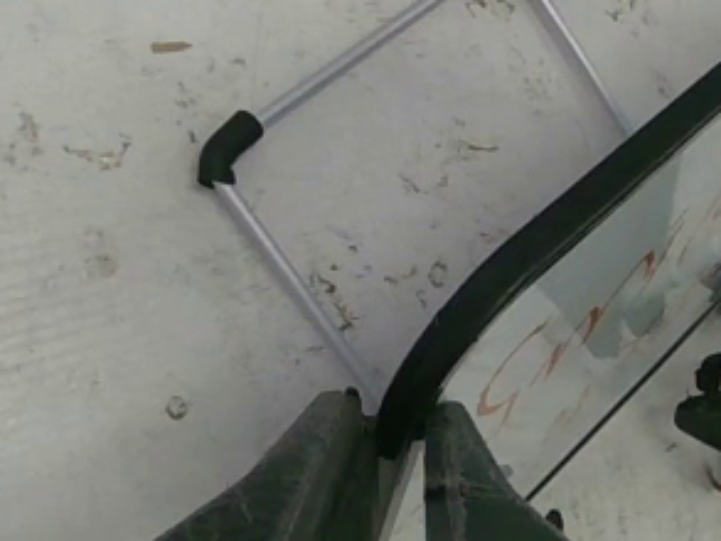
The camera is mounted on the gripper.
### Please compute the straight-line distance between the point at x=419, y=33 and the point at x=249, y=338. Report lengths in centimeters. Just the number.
12.5

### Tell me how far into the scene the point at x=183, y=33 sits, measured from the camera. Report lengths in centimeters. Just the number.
33.5

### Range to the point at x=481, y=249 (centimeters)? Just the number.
36.8

